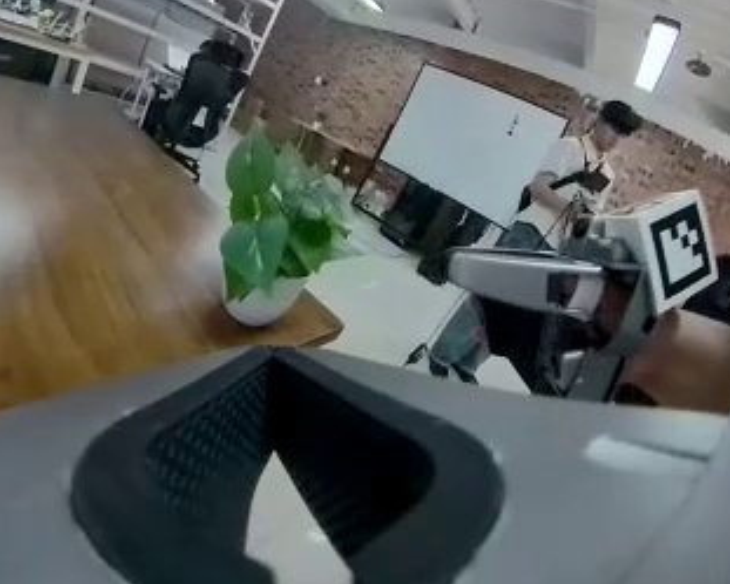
Query: Which is closest to the camera between the small white pot at x=261, y=308 and the point at x=407, y=357? Use a full sentence.
Result: Looking at the small white pot at x=261, y=308 and the point at x=407, y=357, the camera sits closer to the small white pot at x=261, y=308.
Query: Compute the depth of the point at x=71, y=134 in camera coordinates. Use a full sentence.
Result: In this image, the depth of the point at x=71, y=134 is roughly 50 cm.
Query: How far are the point at x=386, y=275 and the small white pot at x=261, y=308 from each other? Use a full sentence.
Result: The real-world distance between the point at x=386, y=275 and the small white pot at x=261, y=308 is approximately 276 cm.
Query: what depth is the point at x=386, y=275 at
Use a full sentence.
Result: From where the picture was taken, the point at x=386, y=275 is about 313 cm away.
Query: Tell me how far into the scene the point at x=503, y=214 sits, measured from the camera. Use a full sentence.
Result: From the lens, the point at x=503, y=214 is about 258 cm away.
Query: distance from camera to the point at x=587, y=310? Use a full sentence.
Result: The point at x=587, y=310 lies at roughly 25 cm from the camera.
Query: What's the distance to the point at x=491, y=29 from the camera position? Use a full sentence.
Result: The point at x=491, y=29 has a depth from the camera of 361 cm.
Query: does the point at x=484, y=118 exceed 600 cm in distance from the camera
(yes/no)
Result: no
